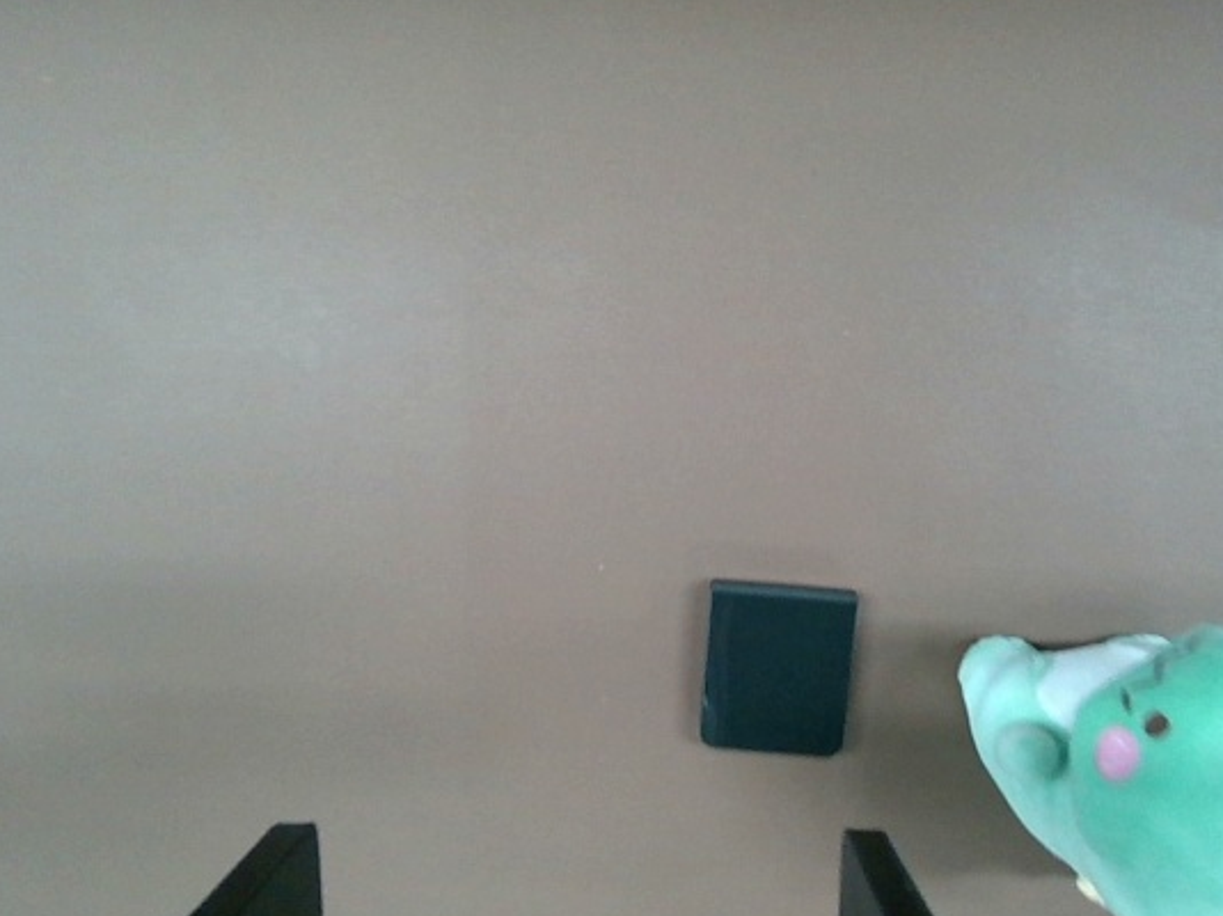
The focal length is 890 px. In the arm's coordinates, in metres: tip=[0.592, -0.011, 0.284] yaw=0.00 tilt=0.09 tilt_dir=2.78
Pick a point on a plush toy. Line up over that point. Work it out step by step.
Plush toy: pixel (1194, 770)
Spot straight below the gripper: (665, 597)
Error right in the image ≈ 0.174 m
Error up in the image ≈ -0.027 m
Image right, in the arm's axes = (cos(yaw), sin(yaw)) = (cos(0.00), sin(0.00)) = (1.000, 0.000)
Image up, in the arm's axes = (-sin(yaw), cos(yaw)) = (0.000, 1.000)
Move = error right × image right + error up × image up = 0.174 × (1.000, 0.000) + (-0.027) × (0.000, 1.000) = (0.174, -0.027) m
Goal = tip + move = (0.592, -0.011) + (0.174, -0.027) = (0.766, -0.038) m
Distance to move = √(0.174² + (-0.027)²) = 0.176 m
Lined up already (within 0.02 m)? 0.176 ≥ 0.02, so no
